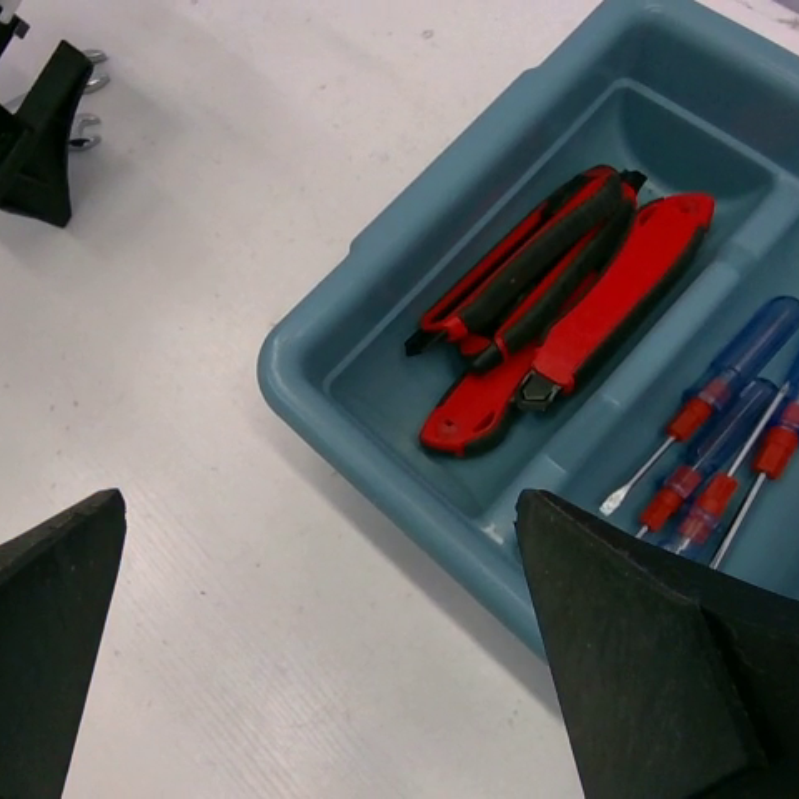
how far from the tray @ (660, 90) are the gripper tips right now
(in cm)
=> 34.3
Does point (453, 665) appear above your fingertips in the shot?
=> no
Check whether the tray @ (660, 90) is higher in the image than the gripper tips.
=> yes
